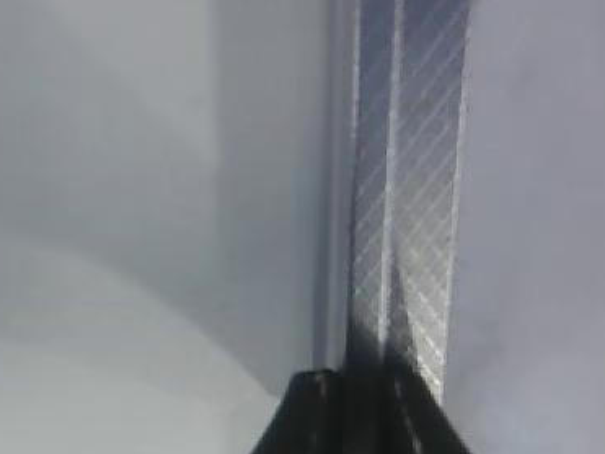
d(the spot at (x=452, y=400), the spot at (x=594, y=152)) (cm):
4.6
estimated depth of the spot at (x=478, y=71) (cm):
11.4
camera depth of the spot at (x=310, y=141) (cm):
11.8
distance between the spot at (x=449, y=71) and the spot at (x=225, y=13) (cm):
3.2
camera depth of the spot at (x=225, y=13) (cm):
11.1
